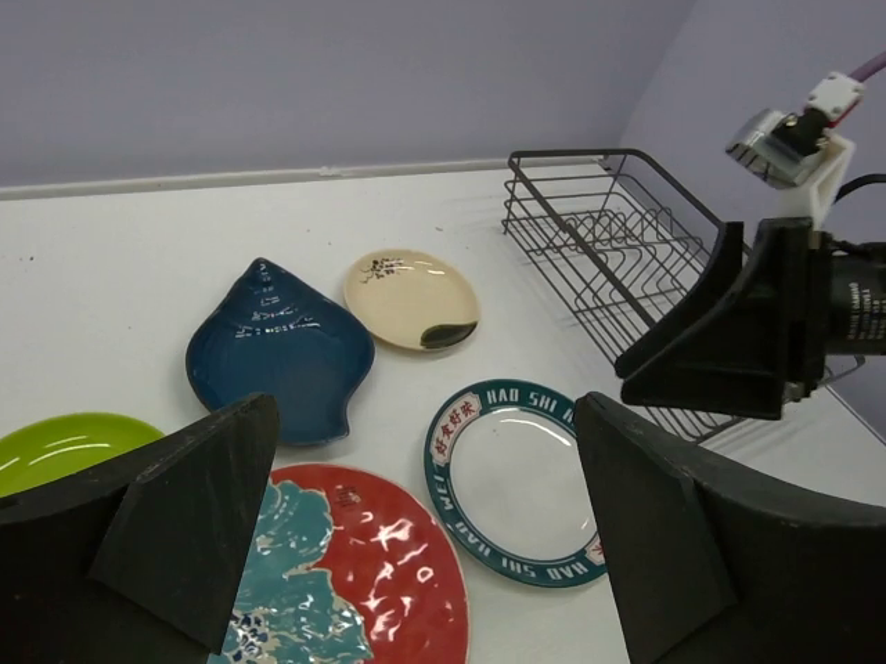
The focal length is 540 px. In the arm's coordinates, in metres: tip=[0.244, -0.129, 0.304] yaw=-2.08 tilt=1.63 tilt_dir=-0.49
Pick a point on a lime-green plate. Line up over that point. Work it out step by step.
Lime-green plate: pixel (47, 450)
Going straight down, the gripper lands at: (323, 651)
Gap right in the image ≈ -0.218 m
Gap up in the image ≈ 0.117 m
Image right, in the arm's axes = (cos(yaw), sin(yaw)) = (cos(-2.08), sin(-2.08)) = (-0.487, -0.873)
Image up, in the arm's axes = (-sin(yaw), cos(yaw)) = (0.873, -0.487)
Move = gap right * image right + gap up * image up = -0.218 * (-0.487, -0.873) + 0.117 * (0.873, -0.487) = (0.208, 0.133) m
Goal = tip + move = (0.244, -0.129) + (0.208, 0.133) = (0.452, 0.004) m
Distance to move = sqrt(0.208^2 + 0.133^2) = 0.247 m
Lined up before the move (within 0.02 m)? 0.247 >= 0.02, so no
